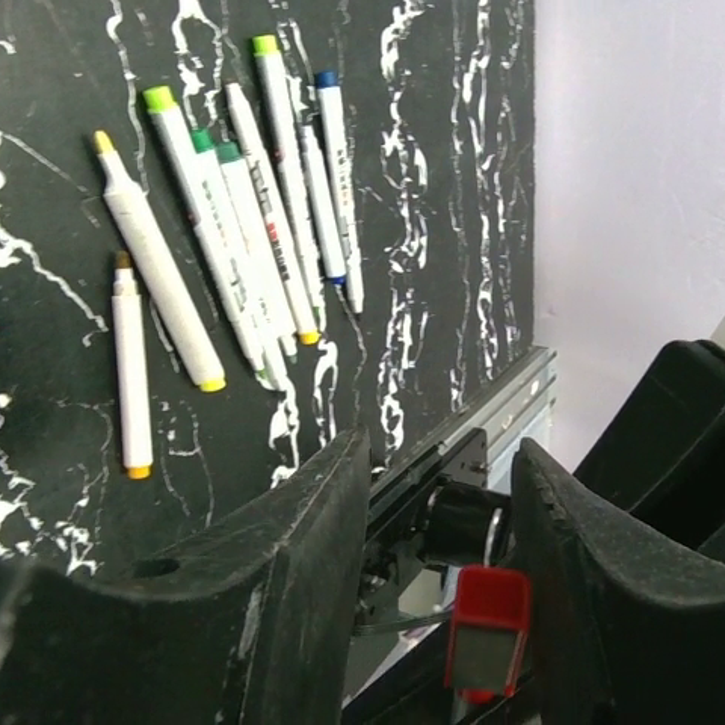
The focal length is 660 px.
**Is the white pen seen at (126, 197) leftward or rightward of the gripper?**
Left

**Distance from the jaw tips to the white pen seen at (126, 197) along the approach axis?**
About 116 millimeters

